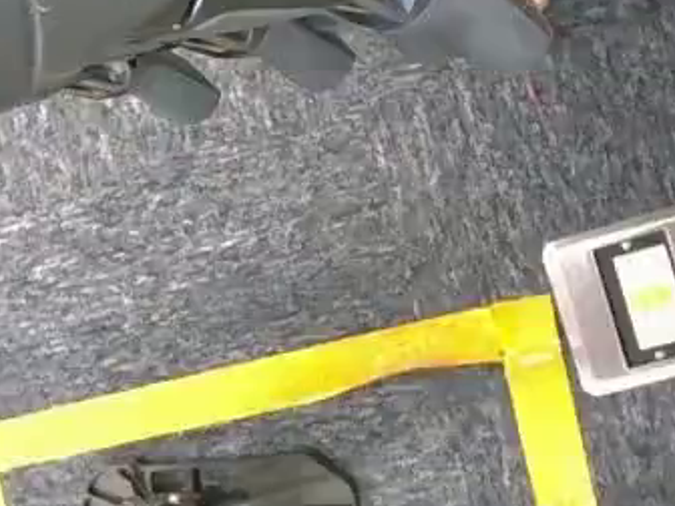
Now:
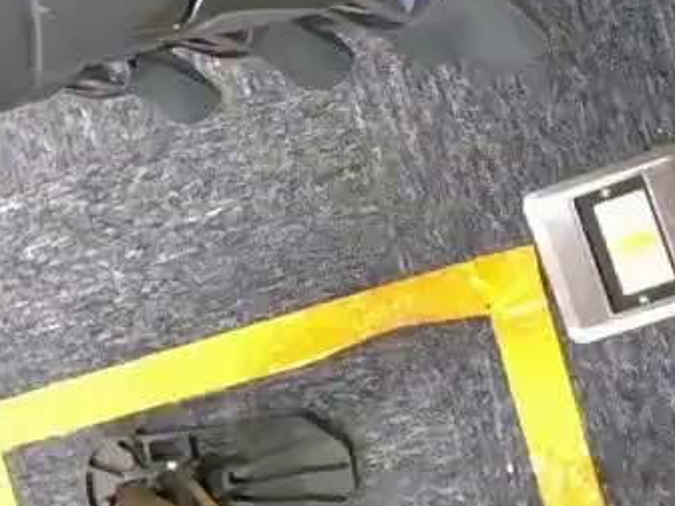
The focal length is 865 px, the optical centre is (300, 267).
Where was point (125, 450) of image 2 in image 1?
[125, 479]
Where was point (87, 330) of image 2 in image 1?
[93, 354]
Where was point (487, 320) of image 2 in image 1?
[500, 367]
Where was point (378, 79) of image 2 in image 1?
[402, 119]
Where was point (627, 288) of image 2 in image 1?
[643, 342]
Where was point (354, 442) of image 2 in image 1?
[359, 483]
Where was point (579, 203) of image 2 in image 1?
[599, 254]
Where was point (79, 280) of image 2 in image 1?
[87, 303]
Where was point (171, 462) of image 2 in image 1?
[173, 495]
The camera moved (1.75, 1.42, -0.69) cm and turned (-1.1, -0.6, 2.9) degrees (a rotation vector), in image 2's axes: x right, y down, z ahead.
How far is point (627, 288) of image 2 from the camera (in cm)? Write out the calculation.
In image 1: (643, 342)
Lens distortion: small
Corrected for the turn = (643, 342) rotated by (1.1, 0.6, -2.9) degrees = (656, 308)
Disparity in x = 656 − 627 = 29 px
Pixels from centre = 656 − 300 = 356 px
Depth = (focal length × move right − pixels from centre × move ahead) ÷ disparity = (865 × 1.75 − 356 × (-0.69)) ÷ 29 = (1513.75 − (-245.64)) ÷ 29 = 1759.39 ÷ 29 = 60.7 cm
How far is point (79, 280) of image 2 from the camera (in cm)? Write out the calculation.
In image 1: (87, 303)
Lens distortion: small
Corrected for the turn = (87, 303) rotated by (1.1, 0.6, -2.9) degrees = (98, 297)
Disparity in x = 98 − 79 = 19 px
Pixels from centre = 98 − 300 = -202 px
Depth = (focal length × move right − pixels from centre × move ahead) ÷ disparity = (865 × 1.75 − (-202) × (-0.69)) ÷ 19 = (1513.75 − 139.38) ÷ 19 = 1374.37 ÷ 19 = 72.3 cm
